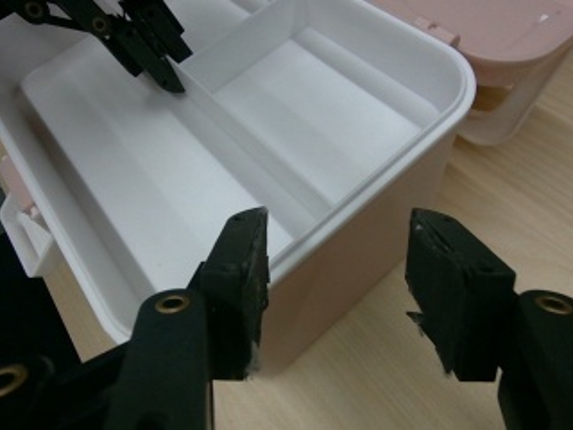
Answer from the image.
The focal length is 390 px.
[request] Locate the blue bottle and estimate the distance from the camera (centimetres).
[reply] Blue bottle not found
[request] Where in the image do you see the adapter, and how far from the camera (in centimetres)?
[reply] No adapter in this image
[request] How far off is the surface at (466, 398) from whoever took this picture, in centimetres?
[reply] 20.5
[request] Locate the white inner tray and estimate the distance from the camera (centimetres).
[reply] (221, 135), 19.2 centimetres
